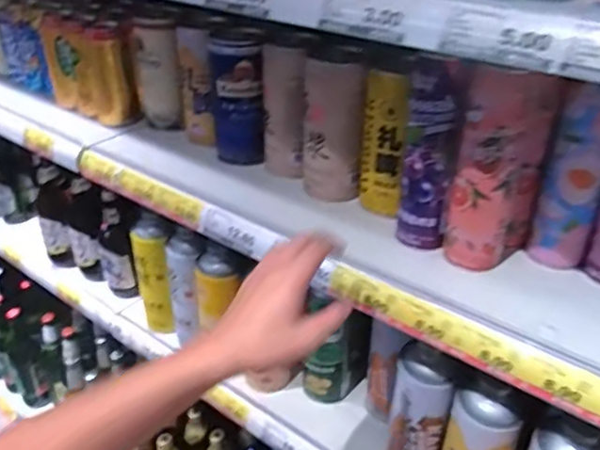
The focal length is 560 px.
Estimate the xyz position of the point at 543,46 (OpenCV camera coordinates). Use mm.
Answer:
(181, -133, 421)

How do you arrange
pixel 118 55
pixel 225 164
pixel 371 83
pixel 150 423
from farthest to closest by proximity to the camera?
pixel 118 55
pixel 225 164
pixel 371 83
pixel 150 423

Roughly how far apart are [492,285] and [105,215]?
0.775 meters

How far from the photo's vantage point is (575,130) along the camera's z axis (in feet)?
1.903

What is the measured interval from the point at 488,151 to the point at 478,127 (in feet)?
0.086

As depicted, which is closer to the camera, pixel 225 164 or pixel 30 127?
pixel 225 164

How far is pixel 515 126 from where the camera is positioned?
55.9 centimetres

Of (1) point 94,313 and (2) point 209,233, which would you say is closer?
(2) point 209,233

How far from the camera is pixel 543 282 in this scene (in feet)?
2.127

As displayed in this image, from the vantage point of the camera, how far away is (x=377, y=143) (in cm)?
71.8

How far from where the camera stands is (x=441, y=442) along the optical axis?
74.3 centimetres

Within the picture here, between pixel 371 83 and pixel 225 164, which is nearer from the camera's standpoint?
pixel 371 83

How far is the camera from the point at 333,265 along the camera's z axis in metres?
0.676

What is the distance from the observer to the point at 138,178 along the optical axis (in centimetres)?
87.9

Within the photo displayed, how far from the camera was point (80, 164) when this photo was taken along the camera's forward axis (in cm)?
97.0

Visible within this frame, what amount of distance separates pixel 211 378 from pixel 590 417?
1.136ft

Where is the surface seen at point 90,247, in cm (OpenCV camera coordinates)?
(-43.6, 4.6, 117.9)

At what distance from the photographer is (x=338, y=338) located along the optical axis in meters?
0.867

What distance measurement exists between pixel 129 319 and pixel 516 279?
2.597 ft

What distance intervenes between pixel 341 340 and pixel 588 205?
1.353 ft

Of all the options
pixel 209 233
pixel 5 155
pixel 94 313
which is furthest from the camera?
pixel 5 155

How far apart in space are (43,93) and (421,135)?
0.903 metres

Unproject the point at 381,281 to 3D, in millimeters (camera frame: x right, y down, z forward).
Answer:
(92, 65, 644)
